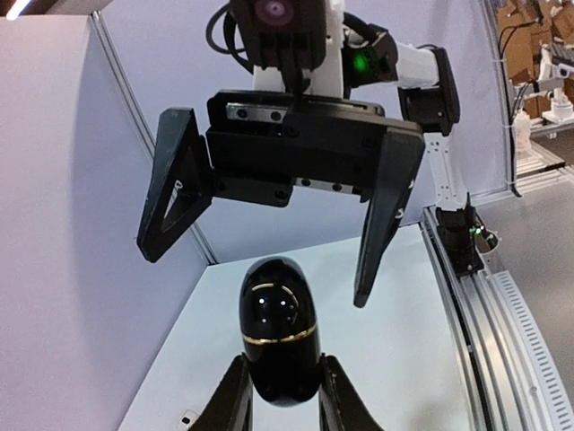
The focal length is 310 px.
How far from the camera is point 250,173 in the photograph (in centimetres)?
18.8

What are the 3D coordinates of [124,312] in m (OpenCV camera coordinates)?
(-0.394, 0.249, 0.654)

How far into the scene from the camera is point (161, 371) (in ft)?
2.11

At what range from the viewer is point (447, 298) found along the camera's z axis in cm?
54.8

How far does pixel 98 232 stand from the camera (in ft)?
2.11

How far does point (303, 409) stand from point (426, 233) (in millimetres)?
537

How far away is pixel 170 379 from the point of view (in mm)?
611

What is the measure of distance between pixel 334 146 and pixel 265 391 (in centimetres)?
11.7

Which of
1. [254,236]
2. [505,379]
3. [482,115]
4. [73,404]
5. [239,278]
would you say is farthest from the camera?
[254,236]

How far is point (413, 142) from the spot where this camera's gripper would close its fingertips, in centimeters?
10.9

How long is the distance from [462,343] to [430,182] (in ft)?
1.61

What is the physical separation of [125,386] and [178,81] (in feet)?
2.68

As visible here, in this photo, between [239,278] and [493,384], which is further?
[239,278]

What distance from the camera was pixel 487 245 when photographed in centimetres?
61.1

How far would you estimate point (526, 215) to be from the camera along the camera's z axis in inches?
24.97

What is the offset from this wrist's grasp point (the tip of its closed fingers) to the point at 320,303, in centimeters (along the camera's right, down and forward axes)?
(8.3, 16.2, 59.2)

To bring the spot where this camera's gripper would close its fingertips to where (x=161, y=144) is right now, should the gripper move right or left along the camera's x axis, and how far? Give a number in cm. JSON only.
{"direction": "left", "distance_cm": 6.3}

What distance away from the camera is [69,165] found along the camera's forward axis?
0.59 m

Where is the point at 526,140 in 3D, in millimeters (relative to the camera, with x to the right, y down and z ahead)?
(892, -260, 862)

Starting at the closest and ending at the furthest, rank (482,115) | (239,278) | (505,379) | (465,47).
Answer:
(505,379) → (465,47) → (482,115) → (239,278)

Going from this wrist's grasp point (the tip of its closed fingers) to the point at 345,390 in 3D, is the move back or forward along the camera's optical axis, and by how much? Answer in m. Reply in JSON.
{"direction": "back", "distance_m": 0.021}

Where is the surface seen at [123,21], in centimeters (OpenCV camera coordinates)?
(-48.2, -56.9, 70.7)

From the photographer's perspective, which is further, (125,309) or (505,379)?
(125,309)

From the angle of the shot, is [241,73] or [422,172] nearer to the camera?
[241,73]

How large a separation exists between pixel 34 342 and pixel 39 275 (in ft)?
0.44

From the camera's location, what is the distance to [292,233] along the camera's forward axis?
37.77 inches

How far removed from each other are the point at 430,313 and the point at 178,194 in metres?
0.55
